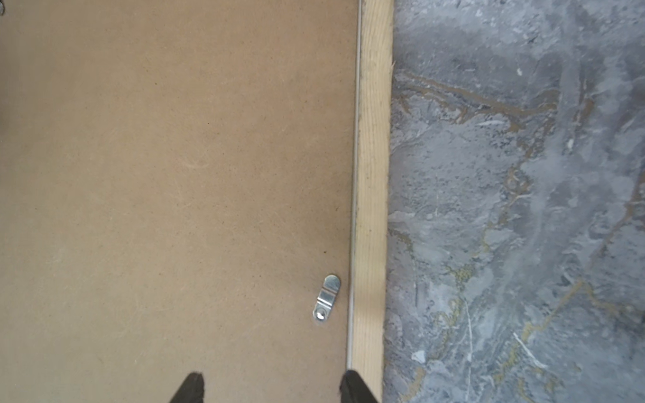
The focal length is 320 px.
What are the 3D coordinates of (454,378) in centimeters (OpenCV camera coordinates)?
(6.0, 7.8, 15.9)

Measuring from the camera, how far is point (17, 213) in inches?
8.26

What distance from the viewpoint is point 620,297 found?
0.152m

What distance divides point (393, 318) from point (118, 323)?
6.80 inches

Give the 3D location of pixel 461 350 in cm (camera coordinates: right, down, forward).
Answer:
(6.3, 6.6, 15.9)

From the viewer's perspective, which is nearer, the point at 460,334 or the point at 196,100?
the point at 460,334

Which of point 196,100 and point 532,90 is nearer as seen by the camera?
point 532,90

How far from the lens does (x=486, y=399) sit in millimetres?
156

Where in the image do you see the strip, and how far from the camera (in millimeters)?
(373, 126), 163 millimeters

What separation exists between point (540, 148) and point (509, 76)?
0.034m

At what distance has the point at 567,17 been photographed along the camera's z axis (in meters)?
0.164

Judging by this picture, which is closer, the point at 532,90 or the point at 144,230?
the point at 532,90

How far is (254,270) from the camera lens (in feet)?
0.582

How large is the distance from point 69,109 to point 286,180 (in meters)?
0.172

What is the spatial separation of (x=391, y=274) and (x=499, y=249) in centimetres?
4.9

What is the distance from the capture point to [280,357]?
0.565 ft

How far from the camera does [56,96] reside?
0.208 metres

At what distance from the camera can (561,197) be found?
0.158 metres
